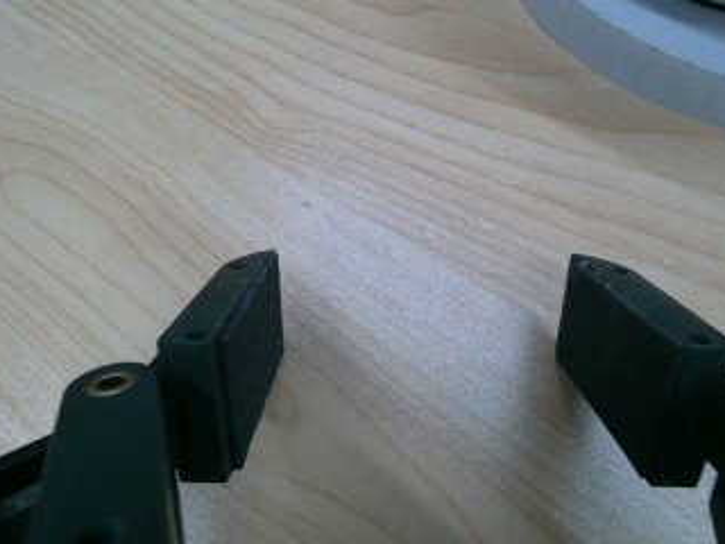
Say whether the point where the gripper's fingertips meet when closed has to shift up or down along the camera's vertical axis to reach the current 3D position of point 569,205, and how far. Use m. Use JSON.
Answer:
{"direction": "up", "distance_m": 0.026}

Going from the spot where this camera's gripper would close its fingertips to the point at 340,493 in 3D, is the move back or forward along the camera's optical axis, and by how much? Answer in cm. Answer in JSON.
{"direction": "back", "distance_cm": 1.8}

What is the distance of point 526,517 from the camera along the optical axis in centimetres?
9.1

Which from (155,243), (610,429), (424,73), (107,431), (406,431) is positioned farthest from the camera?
(424,73)

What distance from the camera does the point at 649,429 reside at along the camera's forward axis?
2.70 inches

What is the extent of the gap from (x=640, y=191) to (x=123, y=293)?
131 mm

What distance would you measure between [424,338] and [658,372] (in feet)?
0.16

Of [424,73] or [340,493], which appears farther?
[424,73]

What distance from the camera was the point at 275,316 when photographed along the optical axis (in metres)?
0.09

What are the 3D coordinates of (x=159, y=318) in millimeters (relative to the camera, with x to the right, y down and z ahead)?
(-46, 11, 112)

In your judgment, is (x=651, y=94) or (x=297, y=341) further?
(x=651, y=94)

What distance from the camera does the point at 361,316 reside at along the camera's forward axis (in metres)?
0.11

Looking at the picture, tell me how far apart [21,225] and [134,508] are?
0.11 meters

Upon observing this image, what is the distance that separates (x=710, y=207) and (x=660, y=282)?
0.03 meters

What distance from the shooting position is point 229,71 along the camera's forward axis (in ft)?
0.50

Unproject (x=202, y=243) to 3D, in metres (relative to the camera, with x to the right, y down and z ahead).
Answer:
(-0.039, -0.007, 0.122)

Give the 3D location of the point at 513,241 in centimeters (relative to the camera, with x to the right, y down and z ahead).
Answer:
(3.7, -0.7, 11.9)

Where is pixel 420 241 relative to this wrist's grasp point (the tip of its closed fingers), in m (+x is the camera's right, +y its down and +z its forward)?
(0.001, -0.016, 0.008)

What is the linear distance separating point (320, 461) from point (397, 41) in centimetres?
12.7

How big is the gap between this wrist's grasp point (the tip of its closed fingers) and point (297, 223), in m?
0.04

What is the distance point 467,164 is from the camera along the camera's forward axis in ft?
0.43

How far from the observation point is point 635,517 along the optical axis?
0.295ft

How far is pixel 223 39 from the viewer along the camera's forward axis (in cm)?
15.9

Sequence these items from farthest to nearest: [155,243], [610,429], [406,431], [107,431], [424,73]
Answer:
[424,73] → [155,243] → [406,431] → [610,429] → [107,431]

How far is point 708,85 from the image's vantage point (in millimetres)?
129

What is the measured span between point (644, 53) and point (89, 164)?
156 millimetres

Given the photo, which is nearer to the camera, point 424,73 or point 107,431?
point 107,431
